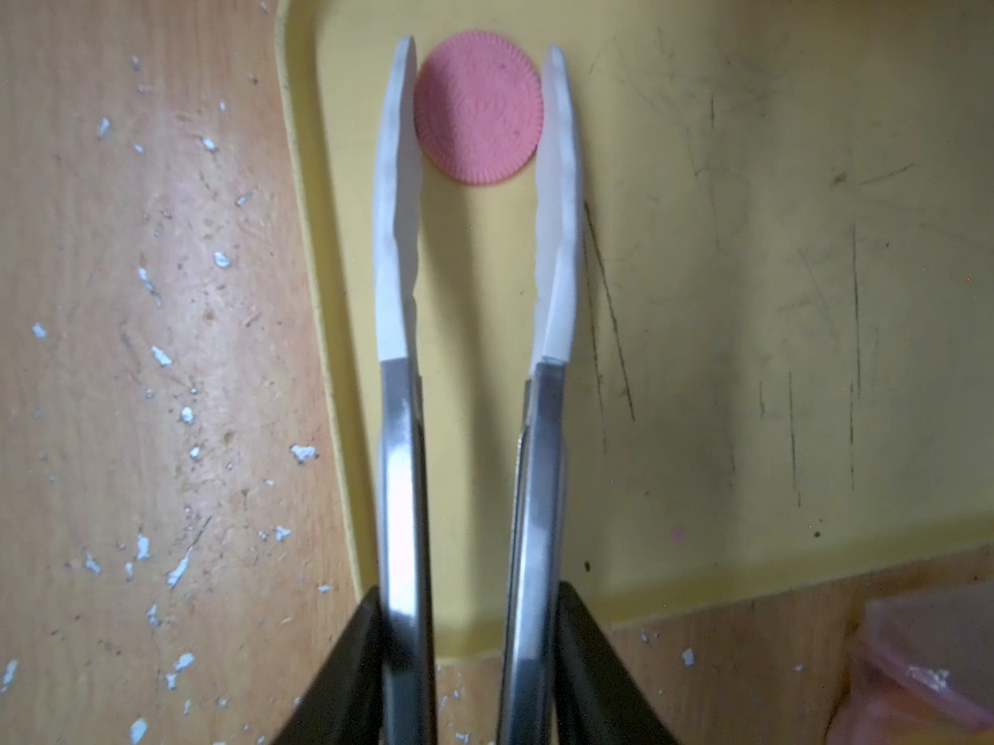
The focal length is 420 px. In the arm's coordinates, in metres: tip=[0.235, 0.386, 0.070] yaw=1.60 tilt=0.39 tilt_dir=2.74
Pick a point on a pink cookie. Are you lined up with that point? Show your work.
Pink cookie: pixel (478, 97)
Where the gripper would land: (434, 499)
Error right in the picture ≈ 0.014 m
Error up in the picture ≈ 0.127 m
Picture right, in the arm's axes = (cos(yaw), sin(yaw)) = (cos(1.60), sin(1.60)) = (-0.029, 1.000)
Picture up, in the arm's axes = (-sin(yaw), cos(yaw)) = (-1.000, -0.029)
Move = error right · picture right + error up · picture up = 0.014 · (-0.029, 1.000) + 0.127 · (-1.000, -0.029) = (-0.127, 0.010) m
Goal = tip + move = (0.235, 0.386) + (-0.127, 0.010) = (0.108, 0.396) m
Distance to move = √((-0.127)² + 0.010²) = 0.127 m
Lined up (within 0.02 m)? 0.127 ≥ 0.02, so no
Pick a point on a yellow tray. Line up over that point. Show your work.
Yellow tray: pixel (806, 415)
Where the gripper would land: (434, 499)
Error right in the picture ≈ 0.152 m
Error up in the picture ≈ 0.025 m
Picture right, in the arm's axes = (cos(yaw), sin(yaw)) = (cos(1.60), sin(1.60)) = (-0.029, 1.000)
Picture up, in the arm's axes = (-sin(yaw), cos(yaw)) = (-1.000, -0.029)
Move = error right · picture right + error up · picture up = 0.152 · (-0.029, 1.000) + 0.025 · (-1.000, -0.029) = (-0.029, 0.151) m
Goal = tip + move = (0.235, 0.386) + (-0.029, 0.151) = (0.206, 0.537) m
Distance to move = √((-0.029)² + 0.151²) = 0.154 m
Lined up already (within 0.02 m)? 0.154 ≥ 0.02, so no
